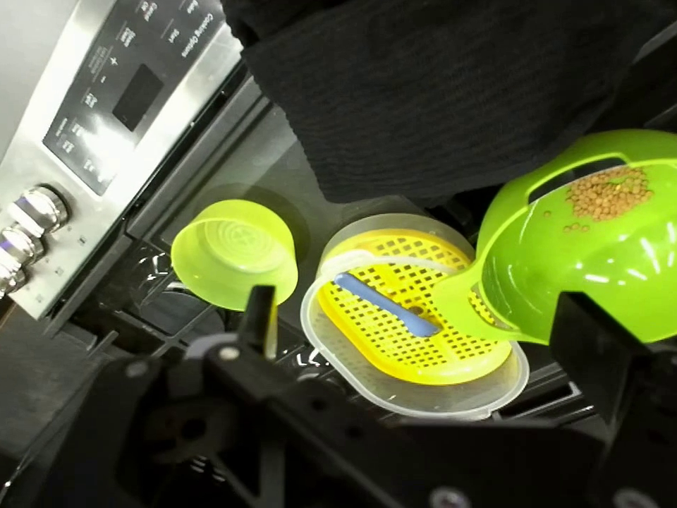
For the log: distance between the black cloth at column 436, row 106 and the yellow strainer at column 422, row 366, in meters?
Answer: 0.389 m
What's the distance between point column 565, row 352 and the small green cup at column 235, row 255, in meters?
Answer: 0.411 m
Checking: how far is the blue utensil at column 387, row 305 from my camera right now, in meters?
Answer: 0.476 m
